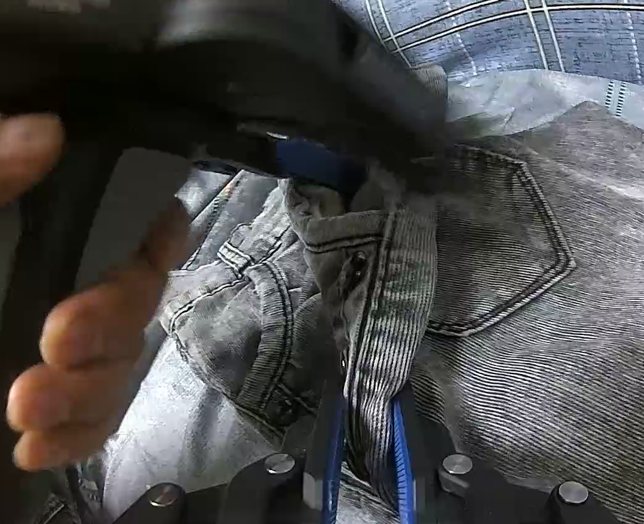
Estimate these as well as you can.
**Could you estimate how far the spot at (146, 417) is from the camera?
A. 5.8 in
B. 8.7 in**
B. 8.7 in

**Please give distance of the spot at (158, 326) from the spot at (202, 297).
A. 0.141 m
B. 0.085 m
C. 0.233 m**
B. 0.085 m

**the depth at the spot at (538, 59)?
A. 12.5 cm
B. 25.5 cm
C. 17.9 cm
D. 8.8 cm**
B. 25.5 cm

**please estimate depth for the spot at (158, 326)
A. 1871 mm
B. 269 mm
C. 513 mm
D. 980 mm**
B. 269 mm

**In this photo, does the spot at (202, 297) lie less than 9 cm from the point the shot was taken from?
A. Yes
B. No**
B. No

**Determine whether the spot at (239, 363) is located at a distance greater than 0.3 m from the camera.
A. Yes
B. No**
B. No

